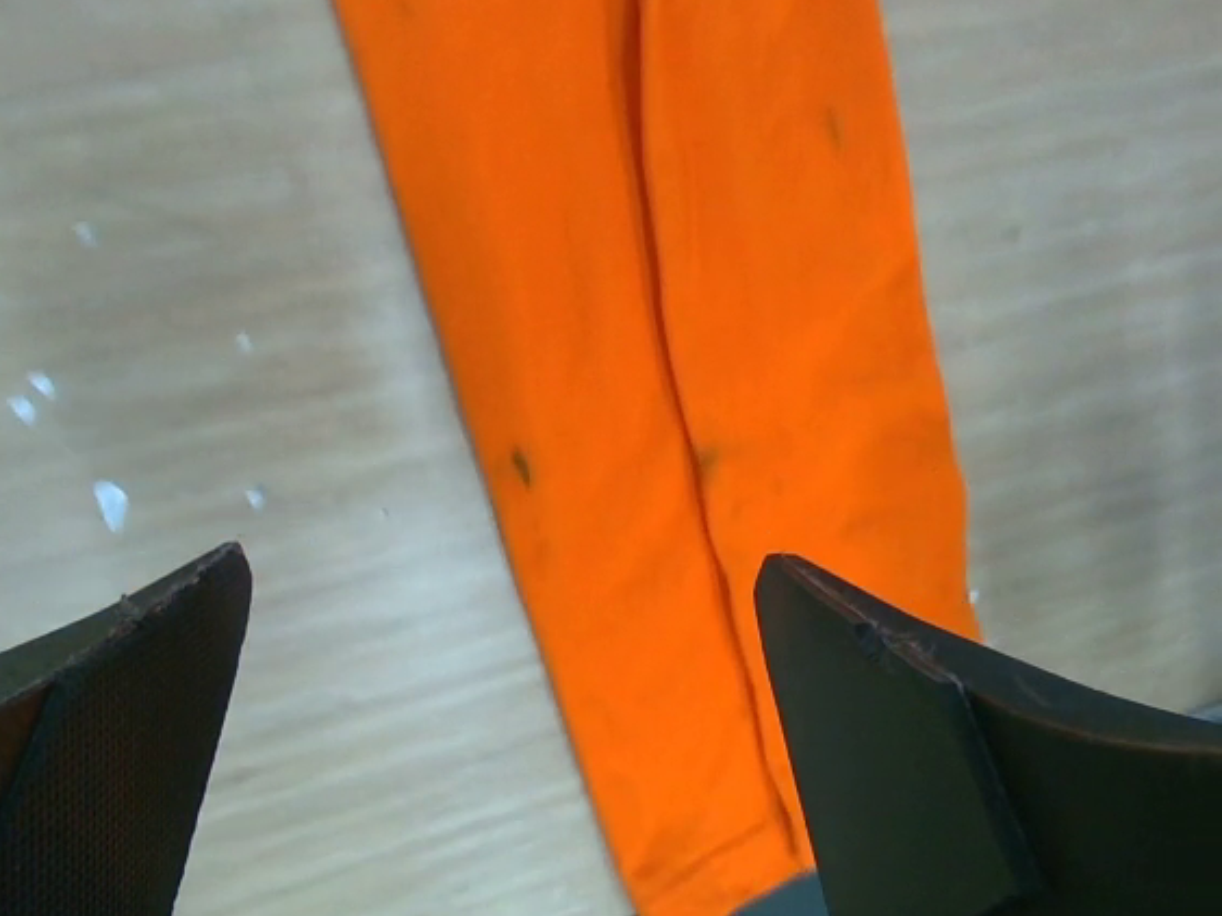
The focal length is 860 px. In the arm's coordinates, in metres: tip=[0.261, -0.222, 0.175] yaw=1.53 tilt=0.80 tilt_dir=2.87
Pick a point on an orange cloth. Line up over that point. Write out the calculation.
Orange cloth: at (641, 140)
Spot straight below the gripper: (411, 474)
Error right in the image ≈ 0.083 m
Error up in the image ≈ 0.120 m
Image right, in the arm's axes = (cos(yaw), sin(yaw)) = (cos(1.53), sin(1.53)) = (0.041, 0.999)
Image up, in the arm's axes = (-sin(yaw), cos(yaw)) = (-0.999, 0.041)
Move = error right × image right + error up × image up = 0.083 × (0.041, 0.999) + 0.120 × (-0.999, 0.041) = (-0.116, 0.088) m
New position = tip + move = (0.261, -0.222) + (-0.116, 0.088) = (0.145, -0.134) m
Length of the move = √((-0.116)² + 0.088²) = 0.146 m
Lined up before the move (within 0.02 m)? 0.146 ≥ 0.02, so no
